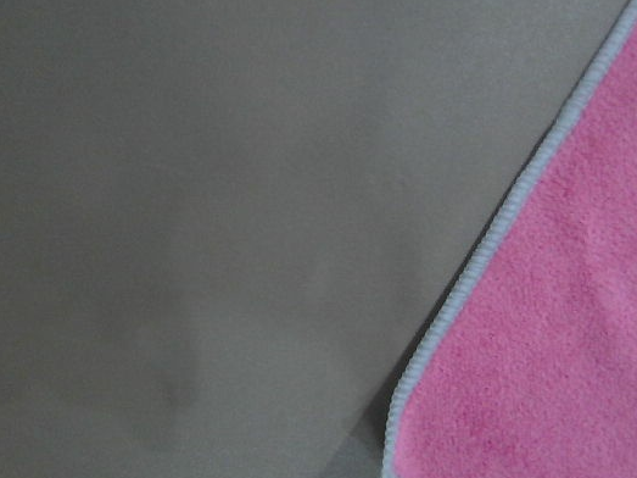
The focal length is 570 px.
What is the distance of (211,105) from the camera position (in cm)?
17.7

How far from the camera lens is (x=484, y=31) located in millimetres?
193

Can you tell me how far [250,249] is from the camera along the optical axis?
18.4cm

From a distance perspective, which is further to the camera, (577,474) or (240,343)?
(577,474)

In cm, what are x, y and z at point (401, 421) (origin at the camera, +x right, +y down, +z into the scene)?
(2.8, 6.2, 19.6)

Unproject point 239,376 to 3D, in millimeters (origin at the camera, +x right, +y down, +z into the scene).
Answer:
(-26, 45, 187)

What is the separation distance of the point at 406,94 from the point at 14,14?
0.123m

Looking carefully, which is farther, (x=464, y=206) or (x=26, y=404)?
(x=464, y=206)

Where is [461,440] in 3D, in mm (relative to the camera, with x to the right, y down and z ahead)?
(50, 71, 201)

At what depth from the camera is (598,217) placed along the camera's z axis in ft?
0.674

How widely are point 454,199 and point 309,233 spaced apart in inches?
2.06

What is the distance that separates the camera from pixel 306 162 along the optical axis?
185mm

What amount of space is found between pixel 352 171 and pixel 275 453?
0.322 feet

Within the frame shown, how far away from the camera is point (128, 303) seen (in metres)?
0.177

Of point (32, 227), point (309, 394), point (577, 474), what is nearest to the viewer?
point (32, 227)

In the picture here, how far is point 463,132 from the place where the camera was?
19.5cm

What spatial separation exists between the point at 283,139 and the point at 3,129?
84 mm

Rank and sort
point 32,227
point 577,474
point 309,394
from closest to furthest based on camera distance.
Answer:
point 32,227, point 309,394, point 577,474

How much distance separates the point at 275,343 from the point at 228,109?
3.06 inches

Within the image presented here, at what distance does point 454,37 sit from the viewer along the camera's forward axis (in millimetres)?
191

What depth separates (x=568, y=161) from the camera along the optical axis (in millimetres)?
202

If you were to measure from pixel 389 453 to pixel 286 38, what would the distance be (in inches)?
5.64
